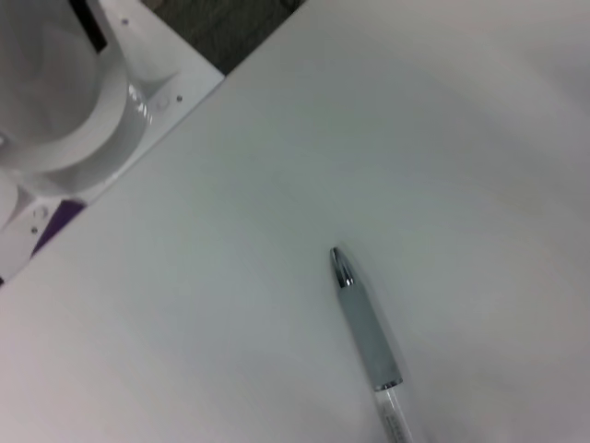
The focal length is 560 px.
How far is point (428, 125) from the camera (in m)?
0.239
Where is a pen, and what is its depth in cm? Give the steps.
Location: (382, 368)
Endpoints: (359, 351), (386, 341)
Size in pixels = √((386 - 359)² + (351 - 341)²) = 29 px
Actual size ≈ 1.1 cm
Distance from the camera = focal length × actual size / size in pixels = 560 × 1.1 / 29 = 21.2 cm
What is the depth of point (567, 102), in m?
0.247
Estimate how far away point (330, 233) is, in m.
0.225
